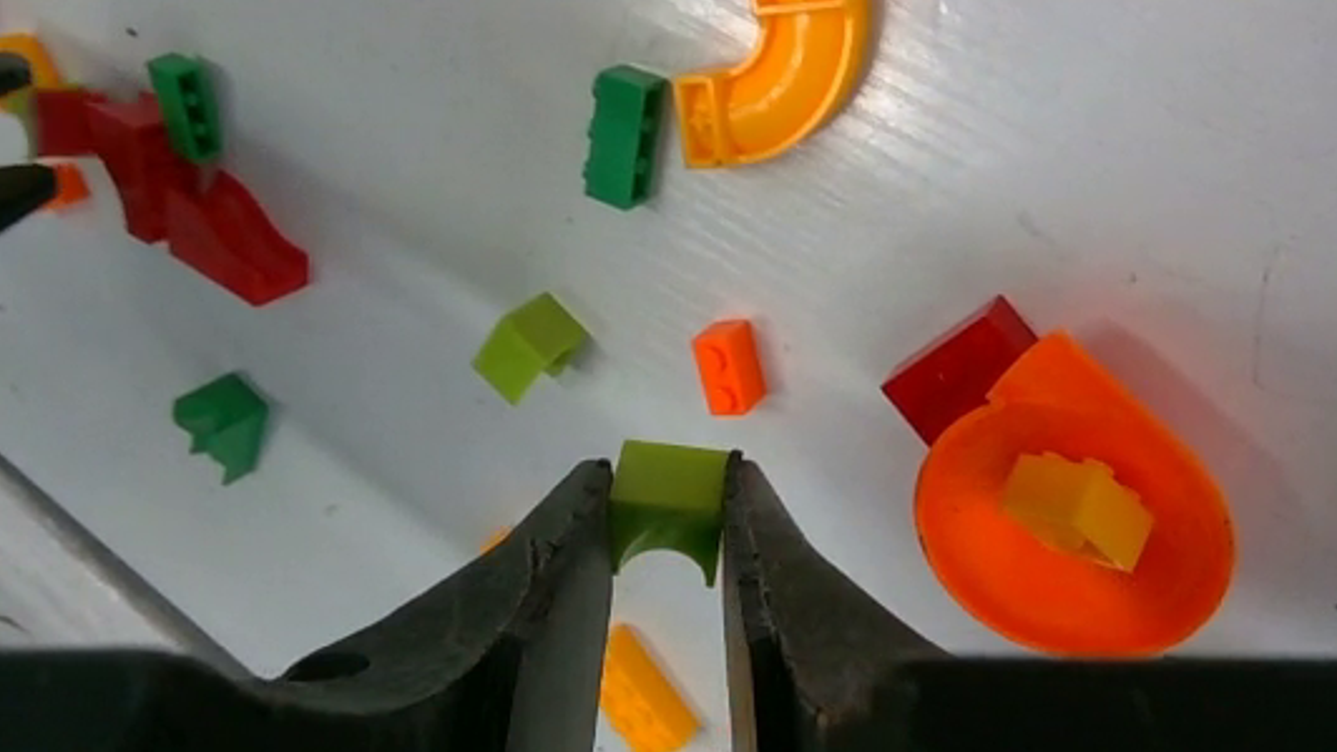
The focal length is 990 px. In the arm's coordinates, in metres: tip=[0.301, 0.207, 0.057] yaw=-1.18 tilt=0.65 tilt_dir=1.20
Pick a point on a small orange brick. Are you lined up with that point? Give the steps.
Small orange brick: at (727, 353)
Going straight down, the gripper lands at: (665, 482)
Offset right in the picture ≈ -0.010 m, after correcting for the viewing angle (in raw pixels, the point is right of the landing spot)
Offset up in the picture ≈ 0.003 m
Picture right, in the arm's axes = (cos(yaw), sin(yaw)) = (cos(-1.18), sin(-1.18)) = (0.381, -0.925)
Picture up, in the arm's axes = (-sin(yaw), cos(yaw)) = (0.925, 0.381)
Move = offset right × picture right + offset up × picture up = -0.010 × (0.381, -0.925) + 0.003 × (0.925, 0.381) = (-0.001, 0.010) m
New position = tip + move = (0.301, 0.207) + (-0.001, 0.010) = (0.300, 0.217) m
Distance to move = √((-0.001)² + 0.010²) = 0.010 m
Lined up (within 0.02 m)? 0.010 < 0.02, so yes
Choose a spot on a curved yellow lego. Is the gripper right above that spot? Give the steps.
Curved yellow lego: at (740, 114)
Going straight down, the gripper lands at: (665, 482)
Offset right in the picture ≈ -0.008 m, after correcting for the viewing angle (in raw pixels, the point is right of the landing spot)
Offset up in the picture ≈ 0.047 m
Picture right, in the arm's axes = (cos(yaw), sin(yaw)) = (cos(-1.18), sin(-1.18)) = (0.381, -0.925)
Picture up, in the arm's axes = (-sin(yaw), cos(yaw)) = (0.925, 0.381)
Move = offset right × picture right + offset up × picture up = -0.008 × (0.381, -0.925) + 0.047 × (0.925, 0.381) = (0.040, 0.025) m
New position = tip + move = (0.301, 0.207) + (0.040, 0.025) = (0.341, 0.232) m
Distance to move = √(0.040² + 0.025²) = 0.047 m
Lined up (within 0.02 m)? 0.047 ≥ 0.02, so no
